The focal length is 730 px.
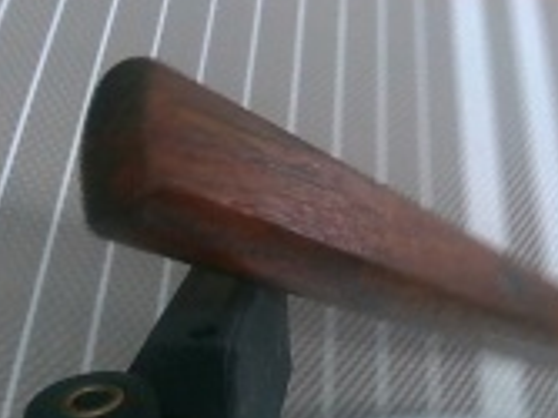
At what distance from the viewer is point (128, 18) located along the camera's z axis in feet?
0.679

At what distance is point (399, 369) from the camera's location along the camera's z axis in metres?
0.165

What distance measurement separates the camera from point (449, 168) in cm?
20.2

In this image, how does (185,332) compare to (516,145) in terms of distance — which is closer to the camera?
(185,332)

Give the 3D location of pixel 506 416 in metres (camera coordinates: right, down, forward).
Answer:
(0.054, 0.049, 0.164)

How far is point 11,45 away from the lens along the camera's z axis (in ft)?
0.636

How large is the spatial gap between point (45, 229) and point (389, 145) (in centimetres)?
9.1

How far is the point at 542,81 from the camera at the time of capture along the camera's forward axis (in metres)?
0.230

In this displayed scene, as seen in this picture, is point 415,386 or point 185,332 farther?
point 415,386

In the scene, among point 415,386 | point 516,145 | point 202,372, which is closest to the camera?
point 202,372

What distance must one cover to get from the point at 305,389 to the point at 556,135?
0.118m

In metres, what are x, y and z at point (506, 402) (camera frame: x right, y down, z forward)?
(0.054, 0.046, 0.166)

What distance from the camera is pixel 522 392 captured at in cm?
16.8

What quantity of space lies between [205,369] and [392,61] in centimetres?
16.2

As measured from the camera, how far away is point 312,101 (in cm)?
20.5

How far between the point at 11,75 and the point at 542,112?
152 mm

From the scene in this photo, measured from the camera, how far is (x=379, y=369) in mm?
164
